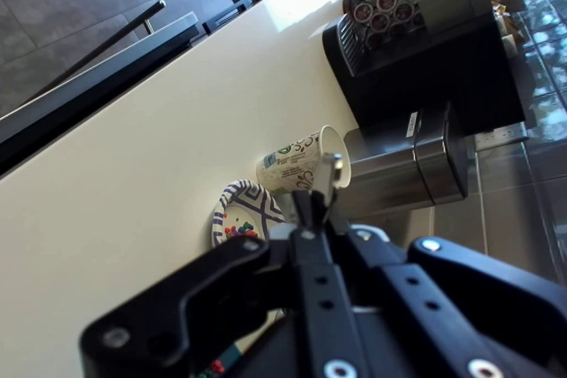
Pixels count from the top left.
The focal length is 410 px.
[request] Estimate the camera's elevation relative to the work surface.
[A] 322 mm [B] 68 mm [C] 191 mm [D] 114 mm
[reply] A
